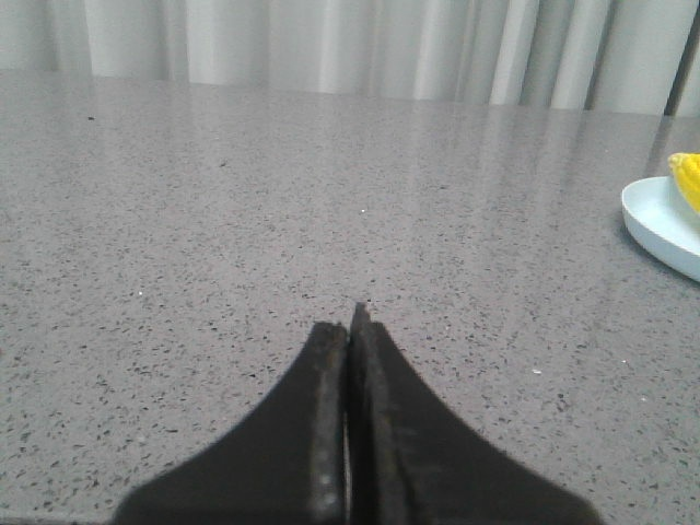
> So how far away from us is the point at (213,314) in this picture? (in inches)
10.1 in
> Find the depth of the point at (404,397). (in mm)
85 mm
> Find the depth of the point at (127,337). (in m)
0.238 m
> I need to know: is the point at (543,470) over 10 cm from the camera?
yes
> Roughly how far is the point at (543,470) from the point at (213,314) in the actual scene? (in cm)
15.6 cm
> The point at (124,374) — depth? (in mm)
217 mm
